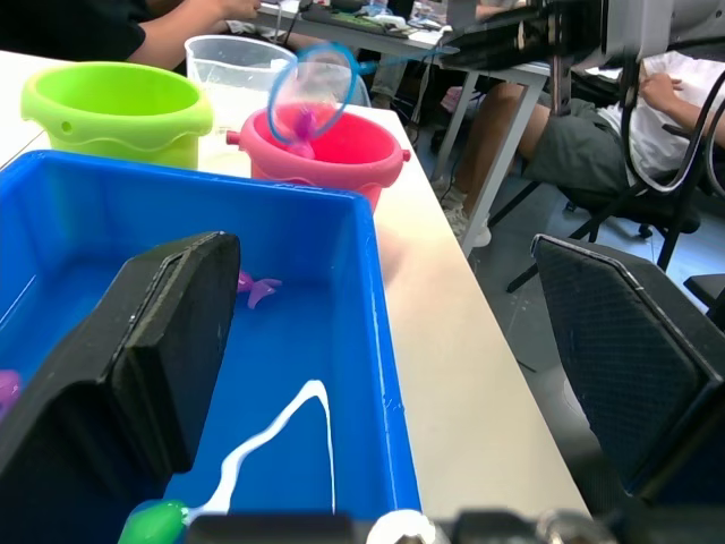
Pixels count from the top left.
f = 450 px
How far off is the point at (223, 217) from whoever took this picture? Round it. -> about 0.27 meters
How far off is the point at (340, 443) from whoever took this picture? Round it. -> about 0.20 meters
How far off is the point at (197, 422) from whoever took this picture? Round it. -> about 0.07 meters
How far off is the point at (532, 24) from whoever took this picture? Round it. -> about 0.29 meters
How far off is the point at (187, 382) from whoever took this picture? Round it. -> about 0.07 meters
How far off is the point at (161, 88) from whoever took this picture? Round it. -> about 0.35 meters
